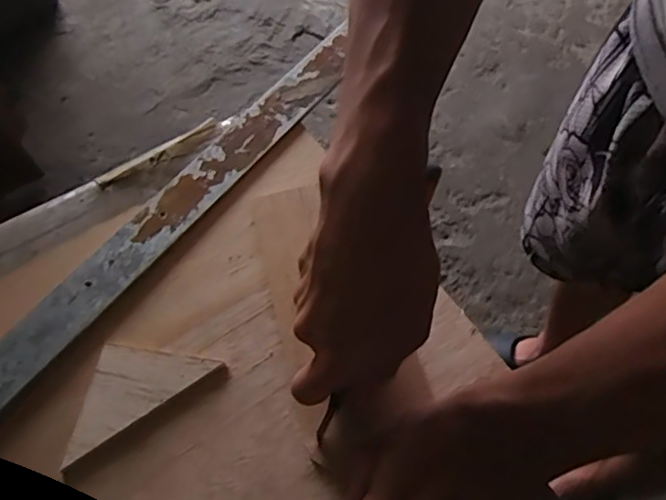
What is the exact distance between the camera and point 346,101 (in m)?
0.27

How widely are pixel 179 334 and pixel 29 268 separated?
0.396 feet

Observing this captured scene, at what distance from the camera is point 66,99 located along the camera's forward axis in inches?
58.95

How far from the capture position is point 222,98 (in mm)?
1496

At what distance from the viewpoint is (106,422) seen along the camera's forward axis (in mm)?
342

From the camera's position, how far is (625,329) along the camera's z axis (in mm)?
229

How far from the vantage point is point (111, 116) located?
1.47 meters

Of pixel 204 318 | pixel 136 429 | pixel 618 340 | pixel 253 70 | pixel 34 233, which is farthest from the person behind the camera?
pixel 253 70

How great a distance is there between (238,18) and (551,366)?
156.0 centimetres

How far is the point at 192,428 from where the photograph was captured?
1.127 feet

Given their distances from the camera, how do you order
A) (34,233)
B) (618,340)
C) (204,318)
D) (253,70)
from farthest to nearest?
(253,70), (34,233), (204,318), (618,340)

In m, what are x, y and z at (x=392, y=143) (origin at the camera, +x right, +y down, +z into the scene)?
(0.027, -0.048, 0.263)

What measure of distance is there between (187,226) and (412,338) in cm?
18.6

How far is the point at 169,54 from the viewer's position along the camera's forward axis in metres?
1.58

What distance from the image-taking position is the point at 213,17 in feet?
5.36

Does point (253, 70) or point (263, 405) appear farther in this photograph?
point (253, 70)

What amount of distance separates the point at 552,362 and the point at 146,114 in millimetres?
1376

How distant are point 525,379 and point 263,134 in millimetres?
264

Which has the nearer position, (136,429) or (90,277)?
(136,429)

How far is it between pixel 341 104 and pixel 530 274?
3.446ft

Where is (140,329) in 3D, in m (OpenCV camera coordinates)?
(-0.122, 0.050, 0.372)

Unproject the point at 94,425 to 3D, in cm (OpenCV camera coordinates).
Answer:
(-13.9, 10.2, 34.1)

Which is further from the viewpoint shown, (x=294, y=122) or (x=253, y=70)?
(x=253, y=70)
